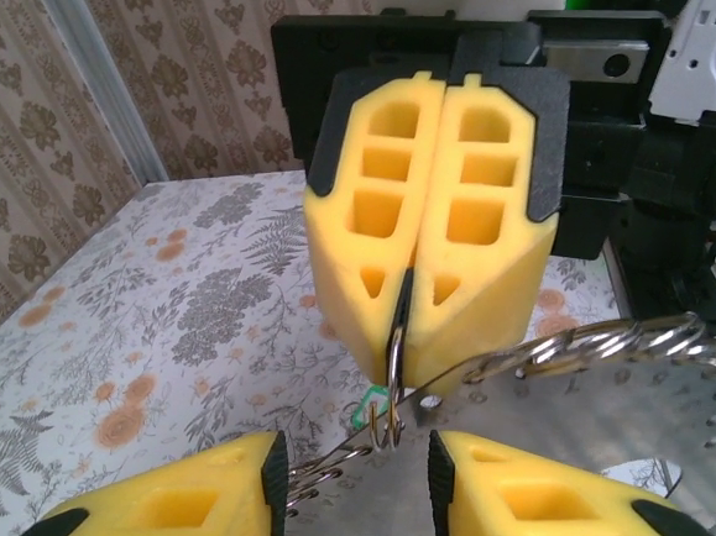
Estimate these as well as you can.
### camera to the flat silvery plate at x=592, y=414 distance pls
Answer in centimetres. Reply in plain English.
In camera coordinates, the flat silvery plate at x=592, y=414 has a depth of 10.4 cm.

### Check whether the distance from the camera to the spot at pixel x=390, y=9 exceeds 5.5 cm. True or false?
true

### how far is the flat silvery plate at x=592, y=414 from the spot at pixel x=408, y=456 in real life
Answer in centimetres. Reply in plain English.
The direct distance between the spot at pixel x=408, y=456 and the flat silvery plate at x=592, y=414 works out to 4.2 cm.

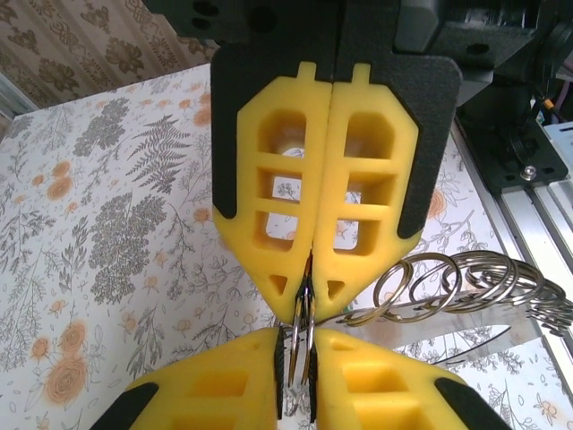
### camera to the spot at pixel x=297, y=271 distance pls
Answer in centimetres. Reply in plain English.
In camera coordinates, the spot at pixel x=297, y=271 has a depth of 8.7 cm.

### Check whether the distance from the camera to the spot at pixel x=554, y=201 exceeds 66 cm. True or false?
false

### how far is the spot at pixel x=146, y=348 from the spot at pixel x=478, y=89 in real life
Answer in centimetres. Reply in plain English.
The direct distance between the spot at pixel x=478, y=89 and the spot at pixel x=146, y=348 works out to 35.1 cm.

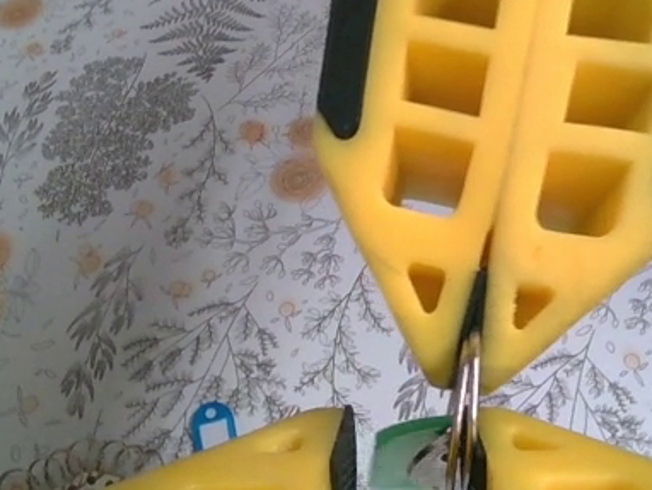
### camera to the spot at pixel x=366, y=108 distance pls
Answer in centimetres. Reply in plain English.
In camera coordinates, the spot at pixel x=366, y=108 has a depth of 8.4 cm.

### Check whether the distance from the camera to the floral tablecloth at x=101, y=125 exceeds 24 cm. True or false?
true

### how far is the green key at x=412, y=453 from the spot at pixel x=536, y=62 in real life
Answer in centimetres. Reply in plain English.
The direct distance between the spot at pixel x=536, y=62 and the green key at x=412, y=453 works out to 5.7 cm.

